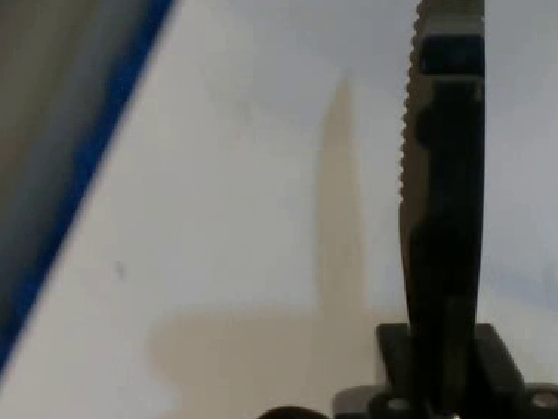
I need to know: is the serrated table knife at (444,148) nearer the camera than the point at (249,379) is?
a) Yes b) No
a) Yes

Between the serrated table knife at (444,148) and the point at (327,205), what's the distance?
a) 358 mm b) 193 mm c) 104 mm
b) 193 mm

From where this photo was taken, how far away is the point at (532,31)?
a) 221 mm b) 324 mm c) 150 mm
b) 324 mm

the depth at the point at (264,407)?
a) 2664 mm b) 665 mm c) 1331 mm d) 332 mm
d) 332 mm

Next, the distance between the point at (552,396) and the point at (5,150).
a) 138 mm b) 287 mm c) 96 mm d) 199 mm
b) 287 mm

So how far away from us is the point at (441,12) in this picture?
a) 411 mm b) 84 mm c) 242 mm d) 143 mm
d) 143 mm

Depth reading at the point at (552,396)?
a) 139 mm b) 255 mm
a) 139 mm

